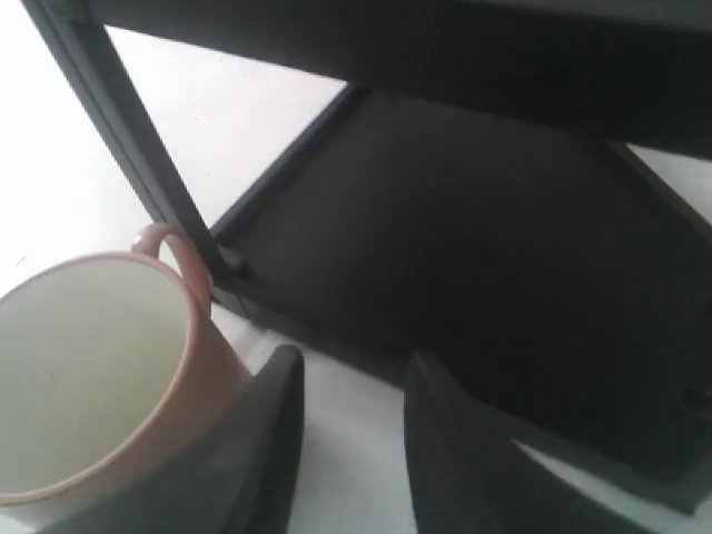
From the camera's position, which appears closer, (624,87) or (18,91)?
(624,87)

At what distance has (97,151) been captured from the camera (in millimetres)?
415

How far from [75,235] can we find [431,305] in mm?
240

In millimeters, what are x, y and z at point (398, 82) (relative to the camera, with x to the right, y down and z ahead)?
(9, -34, 115)

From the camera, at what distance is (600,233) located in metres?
0.279

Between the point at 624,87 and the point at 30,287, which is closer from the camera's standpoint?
the point at 624,87

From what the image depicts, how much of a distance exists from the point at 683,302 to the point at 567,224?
0.212ft

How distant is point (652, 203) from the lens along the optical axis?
0.286 meters

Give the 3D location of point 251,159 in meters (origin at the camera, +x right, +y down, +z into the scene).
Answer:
(-0.071, -0.058, 0.380)

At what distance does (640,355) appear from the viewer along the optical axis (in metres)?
0.234

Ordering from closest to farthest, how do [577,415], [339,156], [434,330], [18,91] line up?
[577,415]
[434,330]
[339,156]
[18,91]

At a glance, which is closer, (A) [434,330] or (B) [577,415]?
(B) [577,415]

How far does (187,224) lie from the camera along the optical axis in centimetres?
24.2

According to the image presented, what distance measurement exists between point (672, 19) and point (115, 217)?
0.350 meters

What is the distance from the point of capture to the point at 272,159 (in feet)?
1.233

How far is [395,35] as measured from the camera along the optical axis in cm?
10.7

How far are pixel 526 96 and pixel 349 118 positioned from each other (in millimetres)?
282

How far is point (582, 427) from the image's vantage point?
0.724 feet

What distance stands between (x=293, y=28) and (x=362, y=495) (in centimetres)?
18.6

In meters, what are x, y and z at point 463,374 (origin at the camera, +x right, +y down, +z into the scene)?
(0.048, 0.058, 0.243)

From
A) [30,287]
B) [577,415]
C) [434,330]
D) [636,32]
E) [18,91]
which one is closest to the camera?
[636,32]

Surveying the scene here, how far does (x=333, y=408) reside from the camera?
9.97 inches

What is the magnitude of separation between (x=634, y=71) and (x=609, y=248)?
0.660 ft
